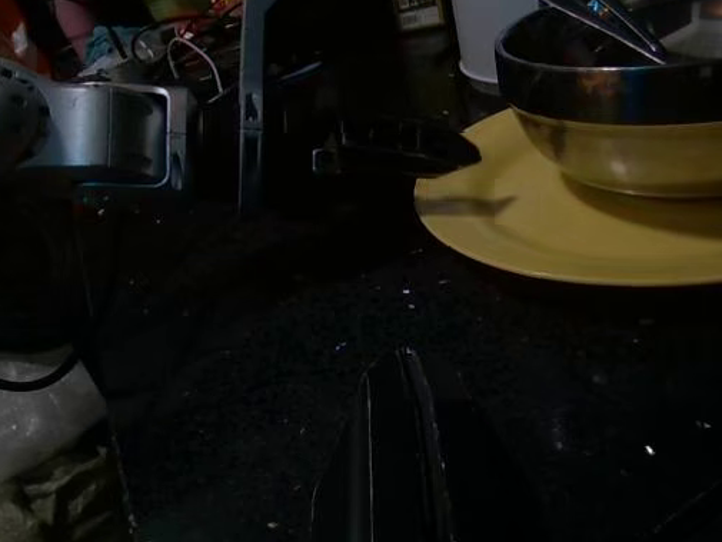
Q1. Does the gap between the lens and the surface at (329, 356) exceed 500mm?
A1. nope

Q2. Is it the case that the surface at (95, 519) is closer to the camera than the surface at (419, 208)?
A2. nope

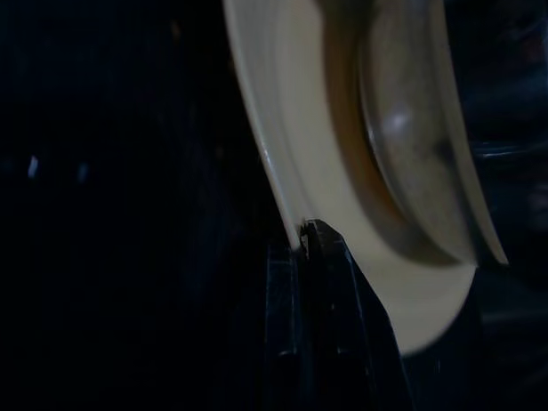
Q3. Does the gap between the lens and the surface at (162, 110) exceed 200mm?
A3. nope

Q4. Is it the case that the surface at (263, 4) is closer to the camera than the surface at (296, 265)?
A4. nope

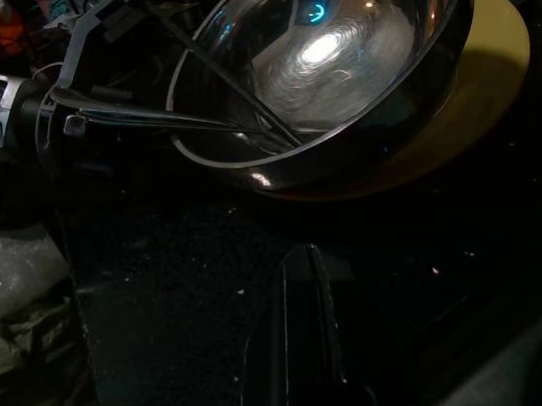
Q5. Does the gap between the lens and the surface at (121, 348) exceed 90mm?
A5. yep

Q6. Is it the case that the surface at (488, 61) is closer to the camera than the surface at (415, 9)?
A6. nope

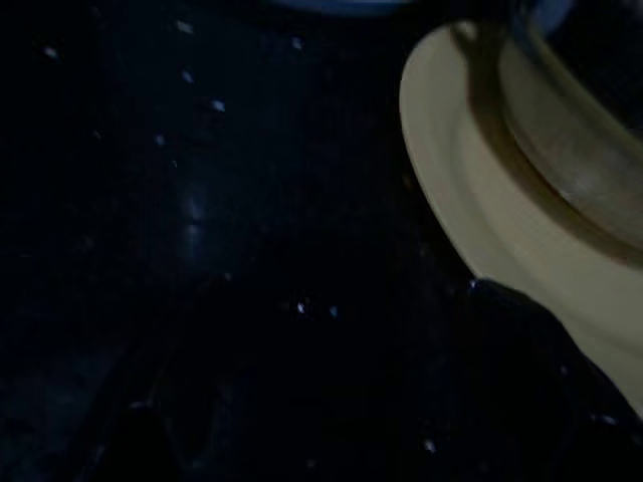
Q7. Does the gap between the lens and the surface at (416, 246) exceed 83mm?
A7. yep

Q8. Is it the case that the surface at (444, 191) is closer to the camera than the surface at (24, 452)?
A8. nope

